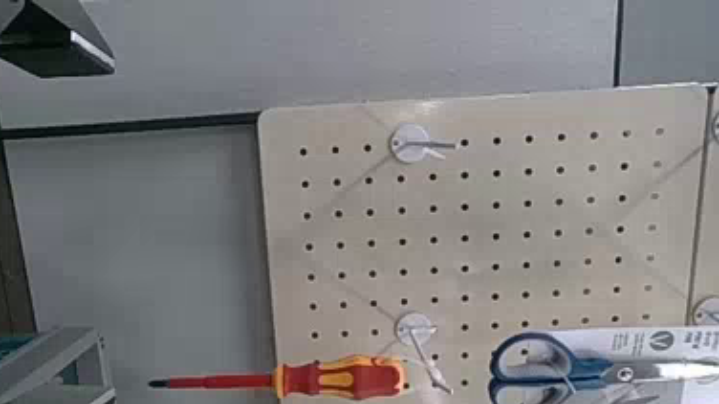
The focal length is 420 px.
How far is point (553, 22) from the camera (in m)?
0.38
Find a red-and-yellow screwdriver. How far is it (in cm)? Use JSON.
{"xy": [358, 378], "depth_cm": 30.9}
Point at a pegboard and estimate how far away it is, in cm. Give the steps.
Pixel: (522, 234)
Edge pixels: (272, 293), (688, 269)
Apparent span = sqrt((688 - 272)**2 + (293 - 269)**2) = 417 px
Real span ~ 39.1 cm
Distance = focal length * real span / apparent span = 420 * 39.1 / 417 = 39.4 cm
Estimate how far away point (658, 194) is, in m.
0.38
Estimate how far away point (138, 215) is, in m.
0.41
